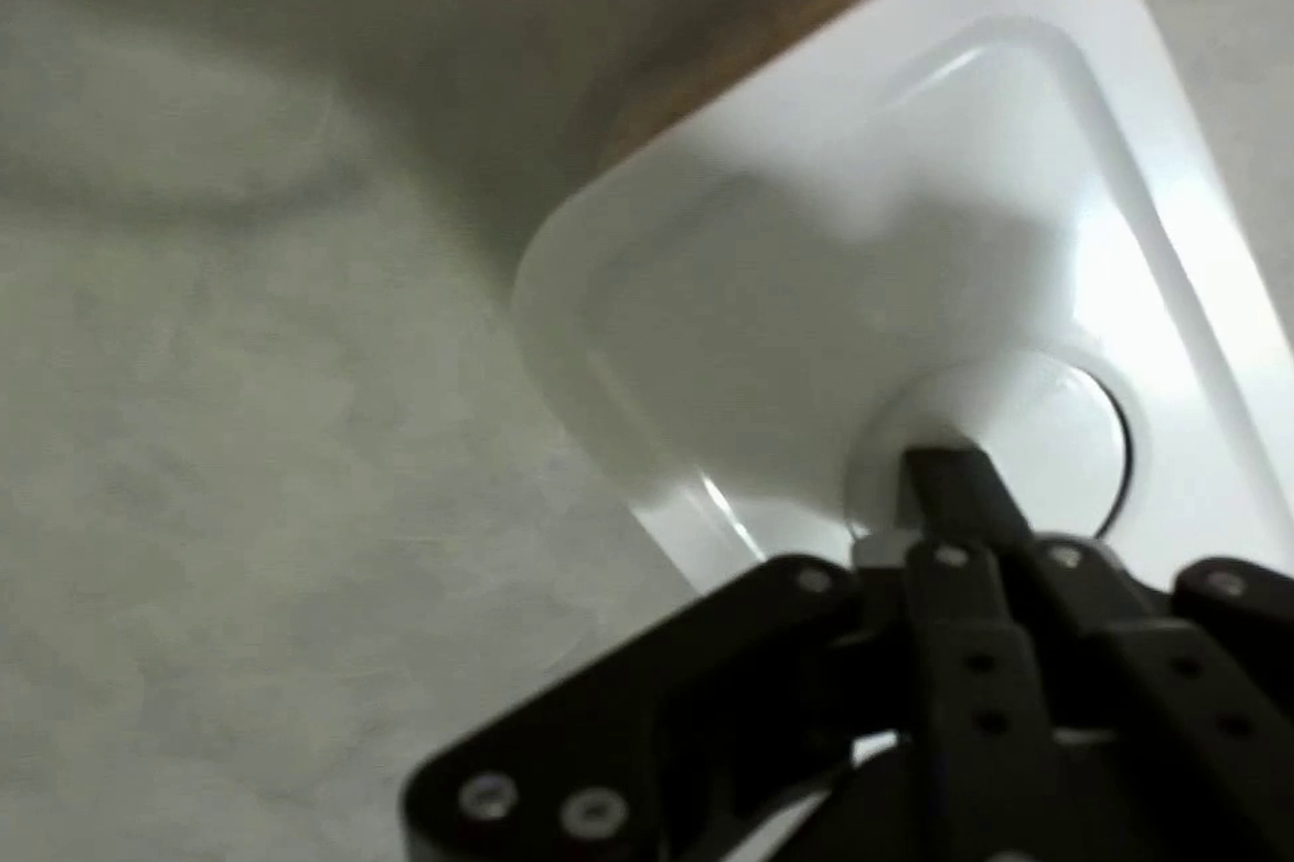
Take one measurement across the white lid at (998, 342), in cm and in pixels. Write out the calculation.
Actual size ≈ 10.8 cm
Endpoints: (627, 495), (1243, 242)
Size in pixels = √((1243 - 627)² + (495 - 242)²) = 666 px
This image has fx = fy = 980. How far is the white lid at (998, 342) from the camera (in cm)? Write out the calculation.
Depth = focal length · actual size / size in pixels = 980 · 10.8 / 666 = 15.9 cm
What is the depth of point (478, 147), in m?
0.300
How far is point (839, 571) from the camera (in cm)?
12.2
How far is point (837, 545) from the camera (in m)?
0.177
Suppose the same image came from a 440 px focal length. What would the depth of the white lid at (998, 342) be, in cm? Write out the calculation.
Depth = focal length · actual size / size in pixels = 440 · 10.8 / 666 = 7.1 cm
